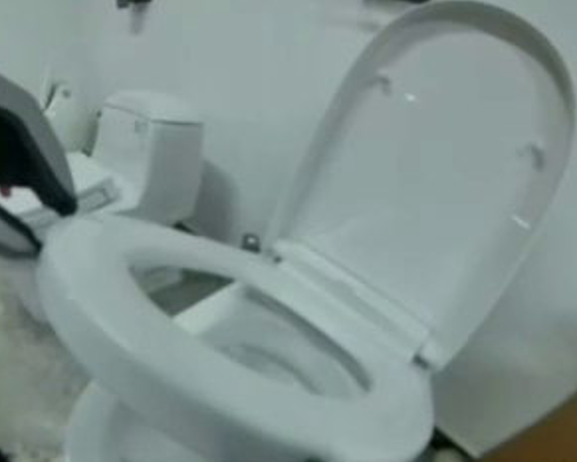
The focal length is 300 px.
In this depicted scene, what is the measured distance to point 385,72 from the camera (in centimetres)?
49.3

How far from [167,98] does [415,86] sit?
70.0 cm

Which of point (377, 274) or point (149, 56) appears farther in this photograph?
point (149, 56)

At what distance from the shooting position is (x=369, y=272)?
53.6 cm

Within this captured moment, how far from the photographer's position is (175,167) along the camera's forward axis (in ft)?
2.80

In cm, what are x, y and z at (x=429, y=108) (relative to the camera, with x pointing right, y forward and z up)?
(22.0, 46.6, 20.3)

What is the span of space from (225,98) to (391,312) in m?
0.88

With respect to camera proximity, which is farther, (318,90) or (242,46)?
(242,46)

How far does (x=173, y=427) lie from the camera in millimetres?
94

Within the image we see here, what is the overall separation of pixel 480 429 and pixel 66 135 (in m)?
2.12

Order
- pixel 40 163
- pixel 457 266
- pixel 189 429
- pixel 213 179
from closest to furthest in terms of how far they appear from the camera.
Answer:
pixel 189 429
pixel 40 163
pixel 457 266
pixel 213 179

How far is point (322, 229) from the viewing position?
58.2cm

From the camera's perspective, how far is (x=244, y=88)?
95.3cm

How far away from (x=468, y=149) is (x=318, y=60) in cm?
50.3

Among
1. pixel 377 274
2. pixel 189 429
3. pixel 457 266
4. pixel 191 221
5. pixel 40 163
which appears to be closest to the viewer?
pixel 189 429

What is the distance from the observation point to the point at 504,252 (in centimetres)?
39.3

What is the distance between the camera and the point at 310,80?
2.660ft

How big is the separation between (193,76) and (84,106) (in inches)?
30.84

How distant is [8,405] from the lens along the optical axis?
0.52 meters

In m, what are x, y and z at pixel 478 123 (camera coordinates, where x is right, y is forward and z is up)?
(0.282, 0.427, 0.175)

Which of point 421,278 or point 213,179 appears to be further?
point 213,179

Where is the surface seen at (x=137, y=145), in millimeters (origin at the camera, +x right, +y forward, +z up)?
(-420, 819, 261)

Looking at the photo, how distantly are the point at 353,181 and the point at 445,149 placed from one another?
0.16m
